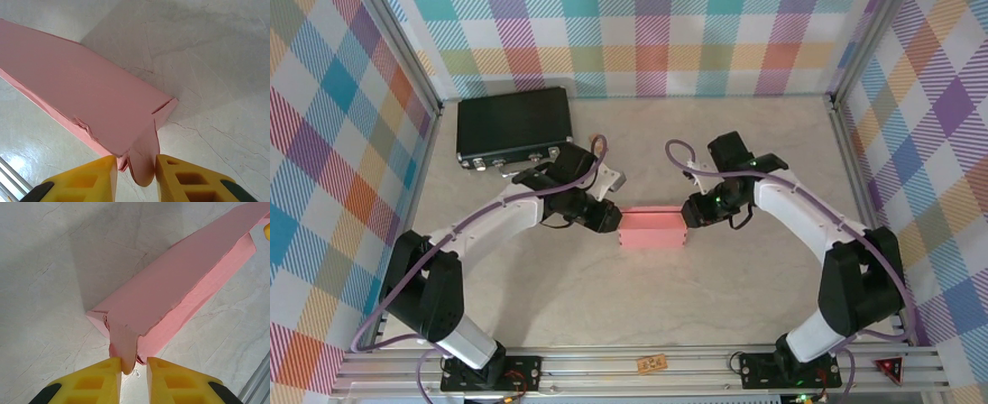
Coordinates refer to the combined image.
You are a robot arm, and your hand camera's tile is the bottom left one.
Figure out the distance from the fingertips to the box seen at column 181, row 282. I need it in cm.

It's 5.3 centimeters.

